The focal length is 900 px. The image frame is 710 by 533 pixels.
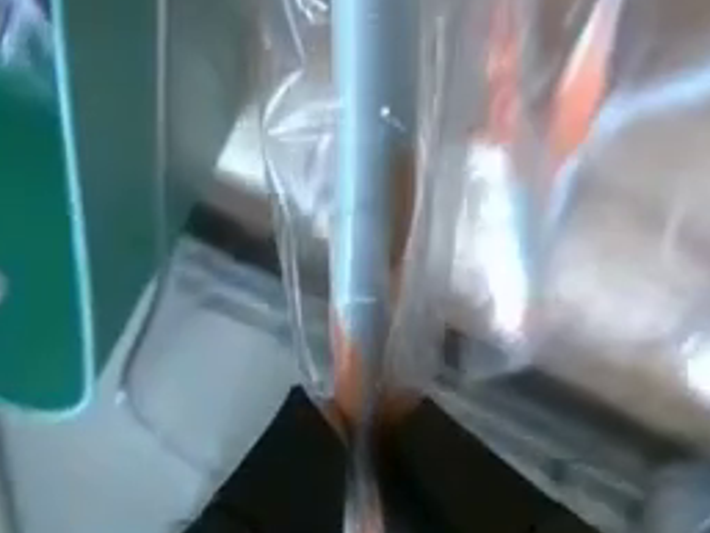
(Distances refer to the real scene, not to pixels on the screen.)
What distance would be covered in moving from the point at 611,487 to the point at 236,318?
0.527 feet

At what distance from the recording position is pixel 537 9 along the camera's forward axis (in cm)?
24.1

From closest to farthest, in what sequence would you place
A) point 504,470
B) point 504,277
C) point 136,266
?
point 504,470, point 136,266, point 504,277

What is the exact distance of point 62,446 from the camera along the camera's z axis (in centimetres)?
292.3

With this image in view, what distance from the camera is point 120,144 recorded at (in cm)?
20.5

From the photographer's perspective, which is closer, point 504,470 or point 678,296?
point 504,470

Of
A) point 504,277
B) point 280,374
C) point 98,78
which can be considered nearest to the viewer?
point 98,78

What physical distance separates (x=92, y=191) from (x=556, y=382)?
20.7cm

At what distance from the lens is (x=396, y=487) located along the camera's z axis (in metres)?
0.088

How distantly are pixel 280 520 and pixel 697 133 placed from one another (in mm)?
216

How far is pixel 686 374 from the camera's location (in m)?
0.316

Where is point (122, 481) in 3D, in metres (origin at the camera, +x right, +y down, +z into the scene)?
(-0.773, 0.714, 2.911)

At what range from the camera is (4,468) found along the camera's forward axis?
327.2 centimetres

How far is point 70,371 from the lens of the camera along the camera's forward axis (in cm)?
28.4

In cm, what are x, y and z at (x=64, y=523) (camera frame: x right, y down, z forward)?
(-112.9, 99.6, 338.3)

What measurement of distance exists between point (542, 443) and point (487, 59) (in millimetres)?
159

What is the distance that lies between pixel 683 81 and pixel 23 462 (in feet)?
10.719

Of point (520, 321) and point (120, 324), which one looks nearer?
point (120, 324)

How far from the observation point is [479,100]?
265 mm

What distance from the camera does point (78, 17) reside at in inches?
6.41

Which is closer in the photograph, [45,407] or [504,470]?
[504,470]

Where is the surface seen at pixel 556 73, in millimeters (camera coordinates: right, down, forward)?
(54, -52, 246)
